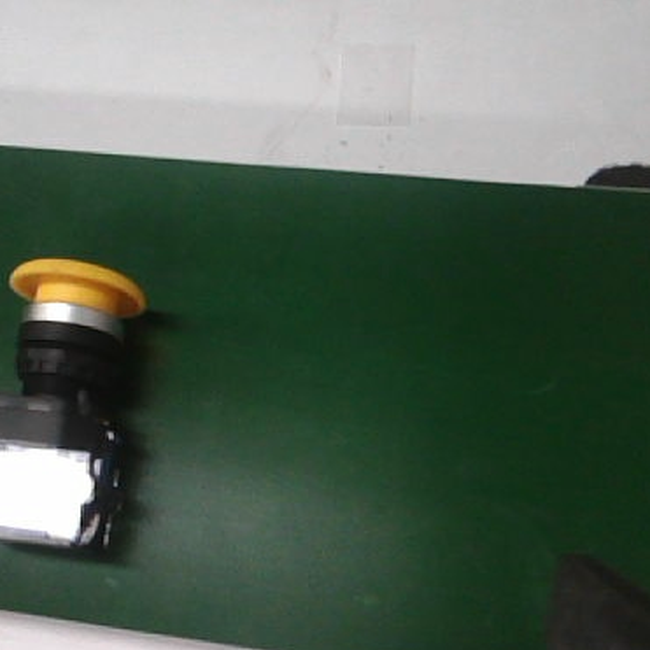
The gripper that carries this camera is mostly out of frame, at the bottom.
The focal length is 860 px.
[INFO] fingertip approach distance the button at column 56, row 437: 12 cm
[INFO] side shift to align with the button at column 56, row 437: left 6 cm
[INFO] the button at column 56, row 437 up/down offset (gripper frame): down 2 cm
